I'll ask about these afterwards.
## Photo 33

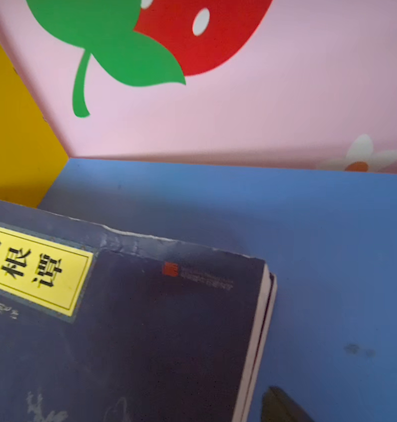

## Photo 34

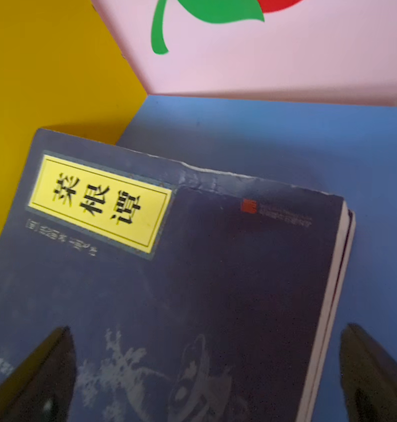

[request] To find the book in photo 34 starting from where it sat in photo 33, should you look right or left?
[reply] Right
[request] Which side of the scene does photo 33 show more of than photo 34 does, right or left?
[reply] Right
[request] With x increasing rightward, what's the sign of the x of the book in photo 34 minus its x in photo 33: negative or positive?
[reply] Positive
